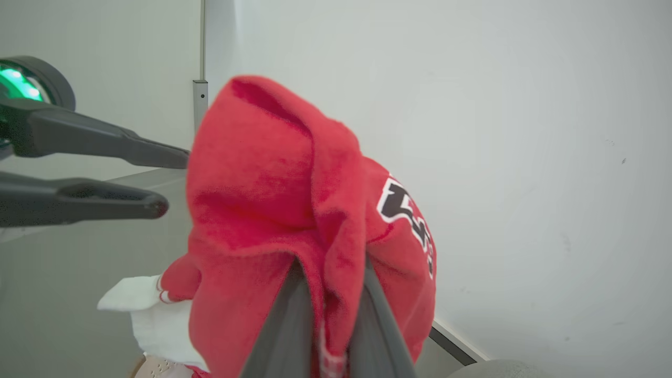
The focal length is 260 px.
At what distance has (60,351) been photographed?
441 mm

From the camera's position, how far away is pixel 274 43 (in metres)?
0.85

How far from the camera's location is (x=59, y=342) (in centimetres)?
44.9

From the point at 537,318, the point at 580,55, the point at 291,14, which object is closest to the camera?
the point at 580,55

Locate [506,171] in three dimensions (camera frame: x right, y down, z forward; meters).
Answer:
(0.337, -0.075, 0.497)

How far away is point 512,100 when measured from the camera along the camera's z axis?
1.507 ft

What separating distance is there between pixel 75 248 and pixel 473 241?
36.15 inches

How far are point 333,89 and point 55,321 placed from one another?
2.714 ft

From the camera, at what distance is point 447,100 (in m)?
0.54

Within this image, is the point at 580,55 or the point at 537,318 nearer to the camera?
the point at 580,55

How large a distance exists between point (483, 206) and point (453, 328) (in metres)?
0.35

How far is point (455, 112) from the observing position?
1.744ft

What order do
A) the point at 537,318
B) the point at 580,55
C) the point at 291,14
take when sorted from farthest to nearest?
1. the point at 291,14
2. the point at 537,318
3. the point at 580,55

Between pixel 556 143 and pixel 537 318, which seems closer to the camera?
pixel 556 143

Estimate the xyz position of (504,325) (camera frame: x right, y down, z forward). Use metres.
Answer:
(0.393, 0.269, 0.579)

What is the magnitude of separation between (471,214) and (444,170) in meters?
0.12

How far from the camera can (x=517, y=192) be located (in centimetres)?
49.4

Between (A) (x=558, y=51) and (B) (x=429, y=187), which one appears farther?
(B) (x=429, y=187)

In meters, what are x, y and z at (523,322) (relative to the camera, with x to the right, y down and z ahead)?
(0.416, 0.251, 0.550)

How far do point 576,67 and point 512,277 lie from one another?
407mm

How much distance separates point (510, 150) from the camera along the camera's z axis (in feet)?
1.58

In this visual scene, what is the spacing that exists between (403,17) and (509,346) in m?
0.79

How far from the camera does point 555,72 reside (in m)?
0.41
